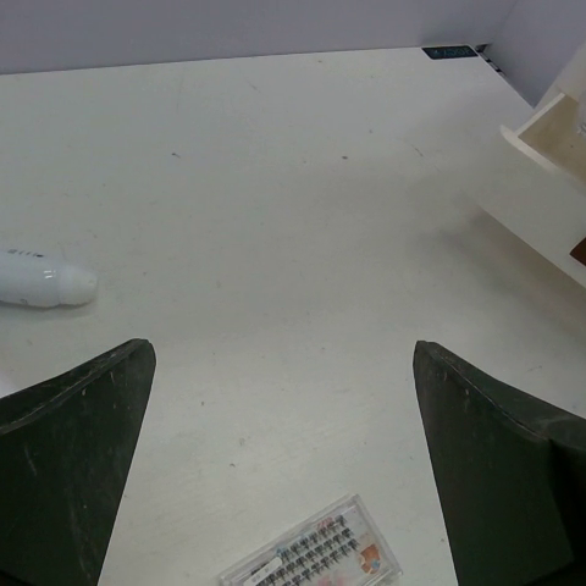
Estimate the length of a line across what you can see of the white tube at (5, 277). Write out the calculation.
Physical span ~ 4.2 cm
Opposite edges: (2, 301), (9, 249)
Span in pixels = sqrt((9 - 2)**2 + (301 - 249)**2) = 52 px
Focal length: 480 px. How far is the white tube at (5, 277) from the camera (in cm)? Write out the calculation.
Depth = focal length * physical span / span in pixels = 480 * 4.2 / 52 = 38.8 cm
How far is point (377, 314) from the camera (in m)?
0.479
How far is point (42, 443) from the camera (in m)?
0.088
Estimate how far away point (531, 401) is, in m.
0.095
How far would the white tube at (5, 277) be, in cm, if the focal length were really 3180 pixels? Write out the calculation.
Depth = focal length * physical span / span in pixels = 3180 * 4.2 / 52 = 256.8 cm
